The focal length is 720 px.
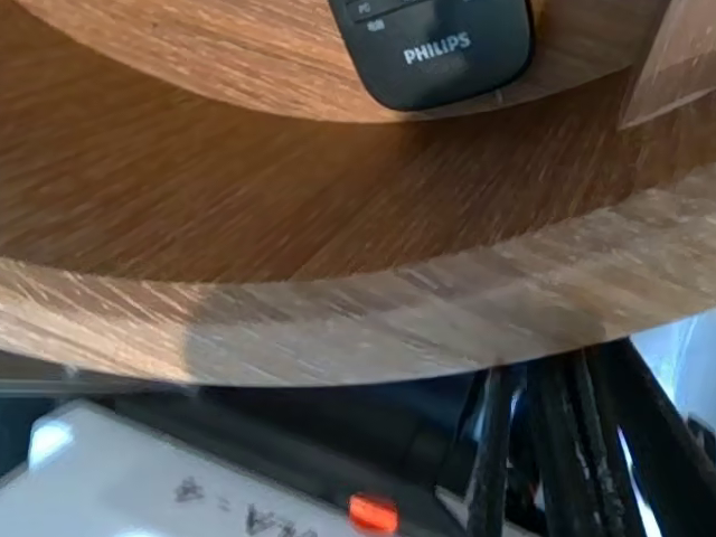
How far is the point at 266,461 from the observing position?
330 millimetres

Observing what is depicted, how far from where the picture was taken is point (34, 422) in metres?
0.346

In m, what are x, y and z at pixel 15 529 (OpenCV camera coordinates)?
(-0.116, 0.090, 0.256)

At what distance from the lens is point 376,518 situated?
11.65 inches

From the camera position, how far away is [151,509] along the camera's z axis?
0.921 feet

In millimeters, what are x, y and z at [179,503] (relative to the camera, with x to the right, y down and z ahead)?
(-69, 93, 287)

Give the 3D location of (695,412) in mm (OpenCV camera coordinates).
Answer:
(229, 97, 459)

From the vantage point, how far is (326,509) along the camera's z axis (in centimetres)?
30.1

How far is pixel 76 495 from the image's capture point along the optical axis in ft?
0.916

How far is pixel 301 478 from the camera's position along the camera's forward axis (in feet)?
1.056

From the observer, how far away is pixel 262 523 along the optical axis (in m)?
0.287

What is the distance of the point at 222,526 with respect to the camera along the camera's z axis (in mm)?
281
